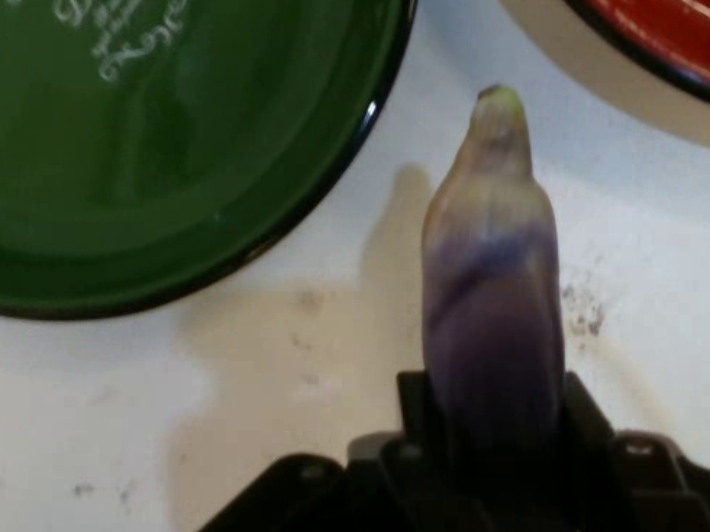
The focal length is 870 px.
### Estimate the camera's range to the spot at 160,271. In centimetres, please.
28.4cm

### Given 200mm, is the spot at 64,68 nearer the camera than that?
No

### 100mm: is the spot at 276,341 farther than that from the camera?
Yes

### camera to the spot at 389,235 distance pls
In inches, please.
11.5in

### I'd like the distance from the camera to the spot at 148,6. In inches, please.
11.5in

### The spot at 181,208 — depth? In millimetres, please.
290mm

